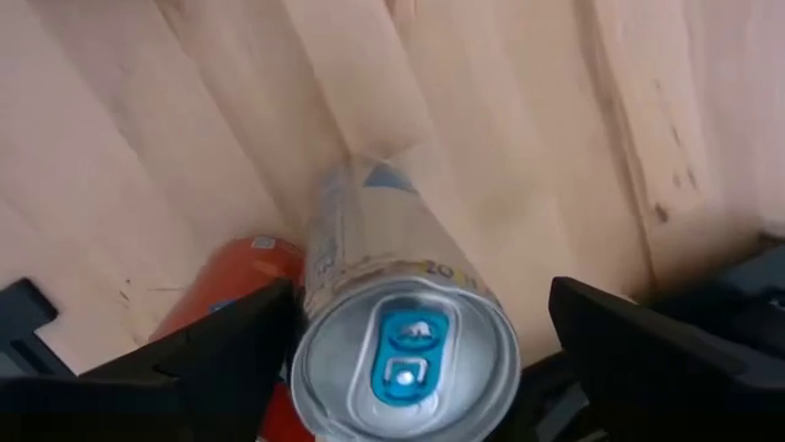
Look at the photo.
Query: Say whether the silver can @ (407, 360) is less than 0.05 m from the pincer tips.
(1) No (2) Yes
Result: (2) Yes
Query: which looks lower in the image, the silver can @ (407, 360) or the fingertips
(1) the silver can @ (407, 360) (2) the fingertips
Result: (1) the silver can @ (407, 360)
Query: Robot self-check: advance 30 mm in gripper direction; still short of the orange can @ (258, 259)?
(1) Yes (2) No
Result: (1) Yes
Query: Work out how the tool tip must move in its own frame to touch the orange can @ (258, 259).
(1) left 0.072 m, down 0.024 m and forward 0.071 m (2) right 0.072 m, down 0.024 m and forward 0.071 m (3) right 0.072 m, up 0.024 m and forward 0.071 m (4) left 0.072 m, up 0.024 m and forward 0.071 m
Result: (1) left 0.072 m, down 0.024 m and forward 0.071 m
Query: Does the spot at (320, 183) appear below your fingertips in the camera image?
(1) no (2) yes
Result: (1) no
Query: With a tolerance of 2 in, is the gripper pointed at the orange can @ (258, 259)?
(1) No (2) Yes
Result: (1) No
